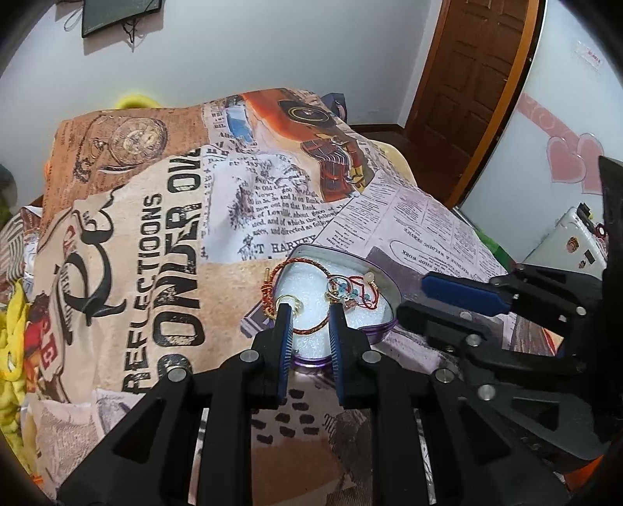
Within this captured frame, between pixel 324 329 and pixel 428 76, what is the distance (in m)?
2.167

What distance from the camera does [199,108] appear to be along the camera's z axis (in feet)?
1.863

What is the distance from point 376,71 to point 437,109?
0.588 meters

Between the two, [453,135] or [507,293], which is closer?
[507,293]

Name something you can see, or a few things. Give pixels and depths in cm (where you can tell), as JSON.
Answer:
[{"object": "wooden door", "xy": [471, 78], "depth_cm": 110.2}, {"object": "white case", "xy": [565, 245]}, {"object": "bedspread", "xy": [156, 218], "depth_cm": 21.2}, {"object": "gold ring", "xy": [290, 300]}, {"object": "purple heart-shaped tin", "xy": [384, 282], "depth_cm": 18.5}, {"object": "braided orange bracelet", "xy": [302, 265]}]

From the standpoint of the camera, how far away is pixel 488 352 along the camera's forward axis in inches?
2.90

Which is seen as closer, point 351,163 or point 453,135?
point 351,163

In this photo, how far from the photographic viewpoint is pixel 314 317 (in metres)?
0.170

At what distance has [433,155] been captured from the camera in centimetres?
173.6

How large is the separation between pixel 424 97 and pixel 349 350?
7.178ft

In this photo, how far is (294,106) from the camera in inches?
22.03

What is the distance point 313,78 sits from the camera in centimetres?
123.1

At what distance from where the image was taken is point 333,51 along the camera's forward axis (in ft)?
3.661

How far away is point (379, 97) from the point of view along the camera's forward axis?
159.5 cm

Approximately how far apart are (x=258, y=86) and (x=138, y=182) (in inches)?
48.68

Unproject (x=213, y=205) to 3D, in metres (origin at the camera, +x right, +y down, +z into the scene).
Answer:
(-0.102, -0.047, 0.229)

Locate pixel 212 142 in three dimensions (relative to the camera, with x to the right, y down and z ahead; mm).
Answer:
(-195, -211, 403)

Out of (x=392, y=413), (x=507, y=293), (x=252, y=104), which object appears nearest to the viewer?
(x=392, y=413)
